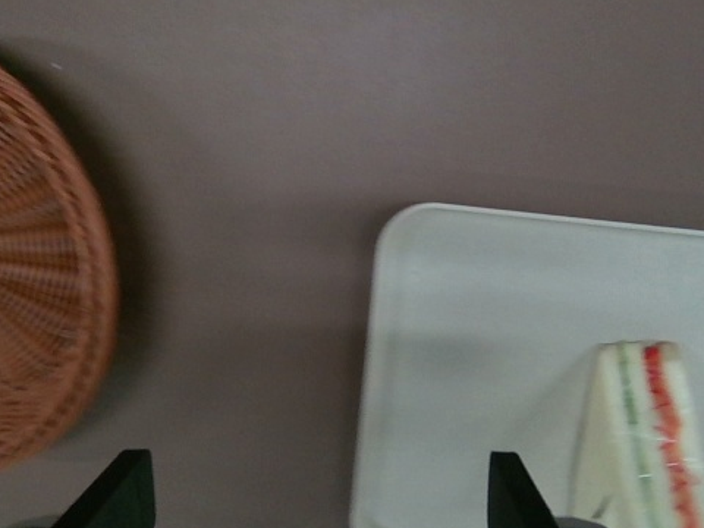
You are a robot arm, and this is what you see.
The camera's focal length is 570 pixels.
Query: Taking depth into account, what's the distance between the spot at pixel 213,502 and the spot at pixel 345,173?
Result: about 10.4 inches
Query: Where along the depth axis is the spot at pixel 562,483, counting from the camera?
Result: about 15.4 inches
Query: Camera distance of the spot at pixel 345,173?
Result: about 14.0 inches
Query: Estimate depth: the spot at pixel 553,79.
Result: about 13.0 inches
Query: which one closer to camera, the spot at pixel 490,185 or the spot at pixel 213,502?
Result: the spot at pixel 490,185
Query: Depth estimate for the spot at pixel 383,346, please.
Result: about 14.9 inches
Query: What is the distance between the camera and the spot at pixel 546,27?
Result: about 12.7 inches
